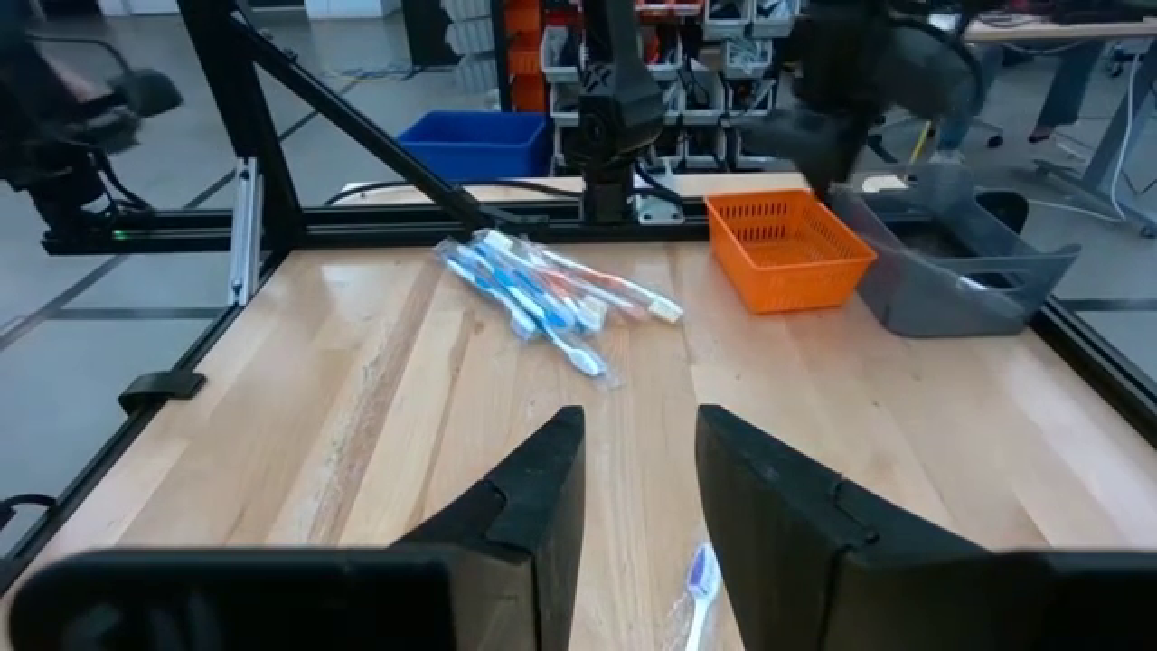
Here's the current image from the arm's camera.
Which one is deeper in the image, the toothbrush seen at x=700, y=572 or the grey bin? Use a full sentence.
Of the grey bin and the toothbrush seen at x=700, y=572, the more distant from the viewpoint is the grey bin.
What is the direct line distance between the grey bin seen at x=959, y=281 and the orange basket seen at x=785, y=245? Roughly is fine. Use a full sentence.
The real-world distance between the grey bin seen at x=959, y=281 and the orange basket seen at x=785, y=245 is approximately 0.19 m.
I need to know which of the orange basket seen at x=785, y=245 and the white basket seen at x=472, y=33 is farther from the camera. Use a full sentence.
Between the white basket seen at x=472, y=33 and the orange basket seen at x=785, y=245, the one that lies farther from the camera is the white basket.
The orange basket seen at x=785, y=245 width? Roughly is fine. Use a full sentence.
The breadth of the orange basket seen at x=785, y=245 is about 0.13 m.
